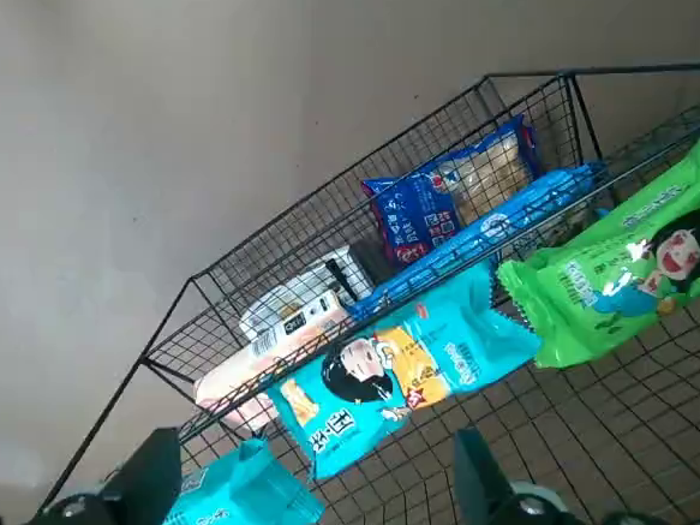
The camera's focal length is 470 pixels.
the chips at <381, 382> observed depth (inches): 7.9
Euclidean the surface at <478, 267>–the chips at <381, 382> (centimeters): 6.5
